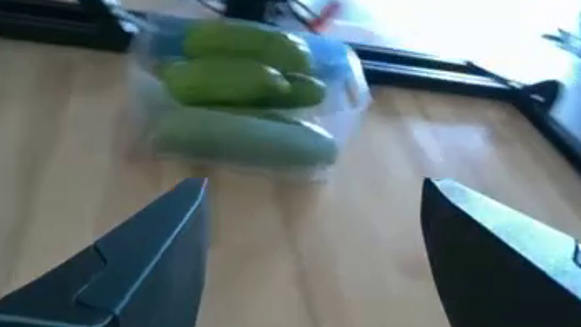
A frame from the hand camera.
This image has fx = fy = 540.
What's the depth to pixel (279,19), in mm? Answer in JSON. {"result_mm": 603}
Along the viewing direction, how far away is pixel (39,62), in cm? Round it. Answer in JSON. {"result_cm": 52}
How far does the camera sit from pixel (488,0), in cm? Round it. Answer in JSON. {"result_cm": 363}
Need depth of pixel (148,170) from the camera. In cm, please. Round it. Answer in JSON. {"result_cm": 44}
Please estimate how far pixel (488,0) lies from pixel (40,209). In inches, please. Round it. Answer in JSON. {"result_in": 148}
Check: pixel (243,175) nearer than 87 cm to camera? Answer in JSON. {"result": true}
